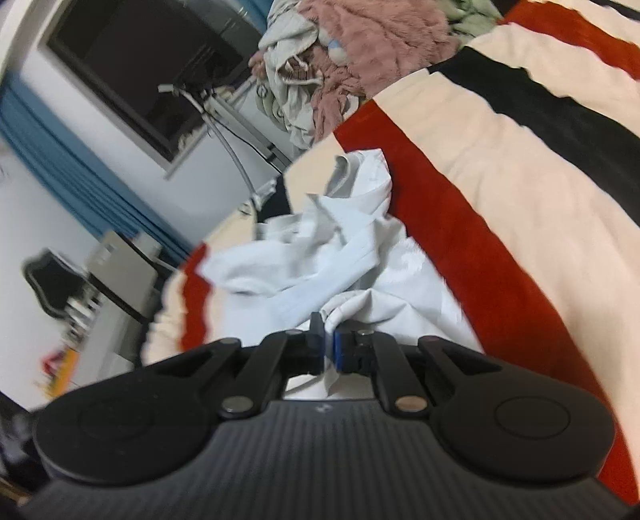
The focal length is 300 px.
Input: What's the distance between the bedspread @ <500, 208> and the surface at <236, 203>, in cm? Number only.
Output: 171.8
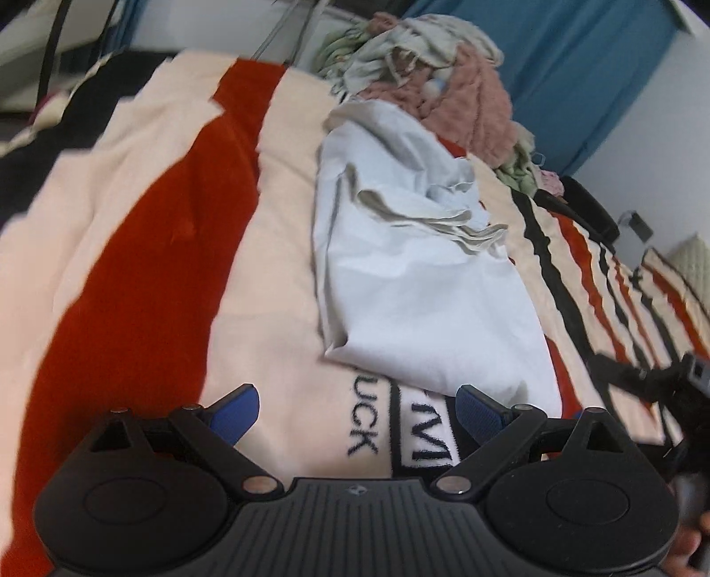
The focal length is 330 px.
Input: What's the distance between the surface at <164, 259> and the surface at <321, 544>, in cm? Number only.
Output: 18.4
